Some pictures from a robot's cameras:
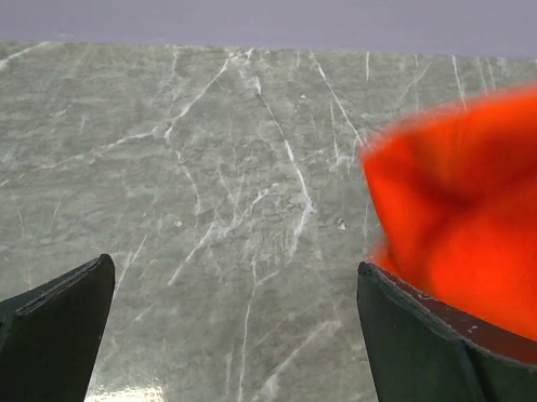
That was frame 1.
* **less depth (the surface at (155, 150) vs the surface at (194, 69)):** surface at (155, 150)
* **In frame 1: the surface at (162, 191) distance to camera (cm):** 45
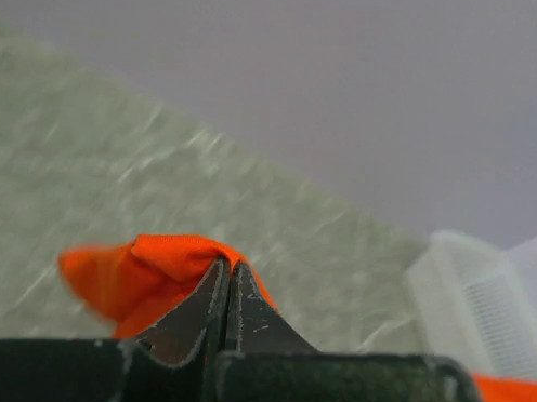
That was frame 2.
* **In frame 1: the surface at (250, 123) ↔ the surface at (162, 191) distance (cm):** 14
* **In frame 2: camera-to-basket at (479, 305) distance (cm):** 88
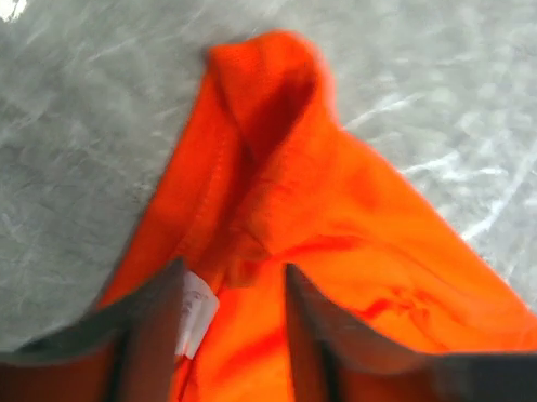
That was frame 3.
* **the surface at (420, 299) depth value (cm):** 31
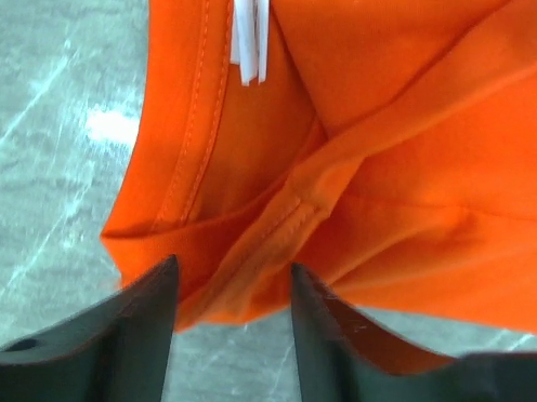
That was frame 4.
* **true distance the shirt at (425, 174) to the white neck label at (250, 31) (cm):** 8
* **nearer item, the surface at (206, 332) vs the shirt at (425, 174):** shirt at (425, 174)
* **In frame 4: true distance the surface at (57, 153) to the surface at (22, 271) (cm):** 6
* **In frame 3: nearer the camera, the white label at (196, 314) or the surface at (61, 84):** surface at (61, 84)
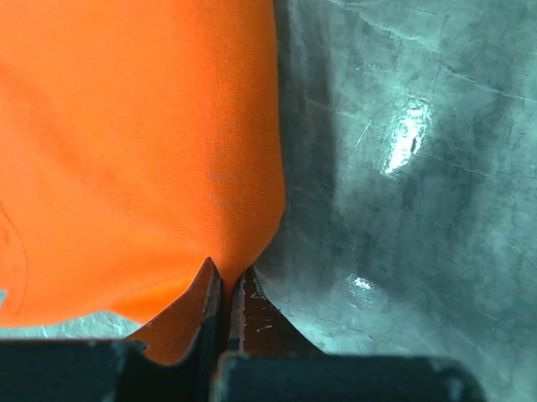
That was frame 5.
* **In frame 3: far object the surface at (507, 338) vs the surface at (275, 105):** surface at (507, 338)
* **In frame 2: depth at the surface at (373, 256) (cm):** 83
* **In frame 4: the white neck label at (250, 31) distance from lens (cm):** 14
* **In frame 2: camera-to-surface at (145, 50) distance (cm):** 57
